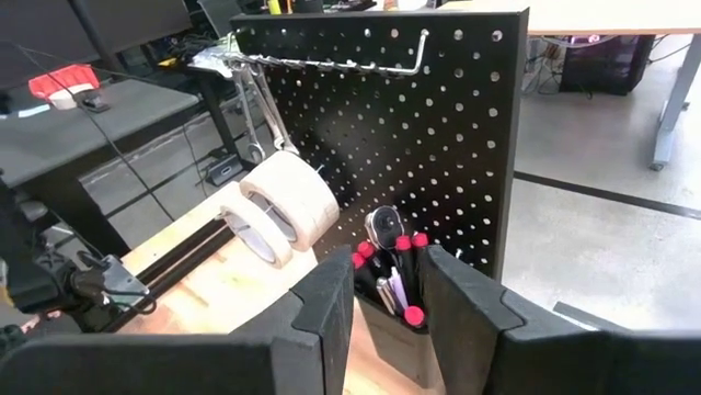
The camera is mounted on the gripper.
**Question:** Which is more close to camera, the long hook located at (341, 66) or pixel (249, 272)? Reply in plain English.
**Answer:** Going with the long hook located at (341, 66).

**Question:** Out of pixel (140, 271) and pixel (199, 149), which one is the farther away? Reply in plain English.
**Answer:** Pixel (199, 149) lies farther out.

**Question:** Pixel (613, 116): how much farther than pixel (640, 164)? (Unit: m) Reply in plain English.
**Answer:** Close to 0.43 m.

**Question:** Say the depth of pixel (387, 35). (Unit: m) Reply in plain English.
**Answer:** It's about 0.26 m away.

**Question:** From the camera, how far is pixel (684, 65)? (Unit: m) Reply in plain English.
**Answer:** I'd estimate 1.87 m.

